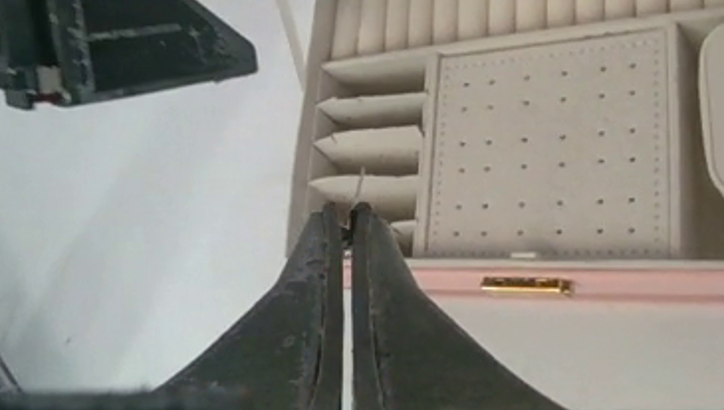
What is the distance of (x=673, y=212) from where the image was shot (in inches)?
12.65

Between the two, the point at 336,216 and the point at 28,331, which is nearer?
the point at 336,216

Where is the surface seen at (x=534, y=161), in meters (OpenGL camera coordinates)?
(0.072, 0.019, -0.359)

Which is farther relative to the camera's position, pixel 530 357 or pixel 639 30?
pixel 530 357

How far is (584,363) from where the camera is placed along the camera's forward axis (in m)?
0.402

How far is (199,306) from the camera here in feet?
1.727

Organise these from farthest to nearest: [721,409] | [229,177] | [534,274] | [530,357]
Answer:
[229,177] → [530,357] → [721,409] → [534,274]

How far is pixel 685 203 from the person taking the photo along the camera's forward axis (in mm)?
323

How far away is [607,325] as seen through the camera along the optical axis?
1.317 feet

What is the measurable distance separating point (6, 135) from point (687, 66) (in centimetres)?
52.6

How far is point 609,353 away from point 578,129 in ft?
0.365

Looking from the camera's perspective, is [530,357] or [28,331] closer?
[530,357]

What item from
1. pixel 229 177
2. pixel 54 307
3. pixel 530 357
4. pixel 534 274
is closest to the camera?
pixel 534 274

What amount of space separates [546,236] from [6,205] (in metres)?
0.453

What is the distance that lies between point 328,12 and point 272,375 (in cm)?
36.6

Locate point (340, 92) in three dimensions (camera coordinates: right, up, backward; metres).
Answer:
(-0.011, 0.057, -0.423)

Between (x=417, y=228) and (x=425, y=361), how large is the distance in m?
0.291

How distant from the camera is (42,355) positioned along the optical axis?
1.921 feet

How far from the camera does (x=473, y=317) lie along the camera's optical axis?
1.427ft

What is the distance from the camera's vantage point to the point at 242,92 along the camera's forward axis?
1.801 feet

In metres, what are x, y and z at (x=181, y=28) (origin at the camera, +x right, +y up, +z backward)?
(-0.073, 0.072, -0.341)

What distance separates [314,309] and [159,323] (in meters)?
0.459

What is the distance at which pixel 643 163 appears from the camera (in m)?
0.335
